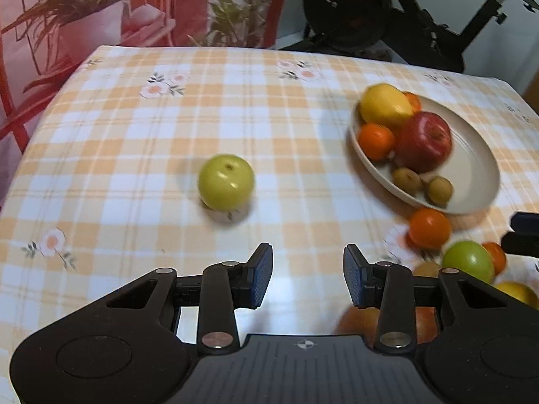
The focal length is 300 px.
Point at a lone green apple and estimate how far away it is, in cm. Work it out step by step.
Pixel: (226, 182)
Edge pixels: (220, 212), (231, 154)
Size in pixels = √((231 − 220)² + (212 − 154)²) = 59 px
True size ≈ 4.6 cm
Depth = focal length × true size ÷ size in pixels = 300 × 4.6 ÷ 59 = 23.4 cm
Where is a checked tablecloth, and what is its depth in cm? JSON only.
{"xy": [151, 132], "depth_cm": 29.5}
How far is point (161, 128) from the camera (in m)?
0.30
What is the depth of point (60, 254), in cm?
18.8
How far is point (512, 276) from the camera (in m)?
0.25
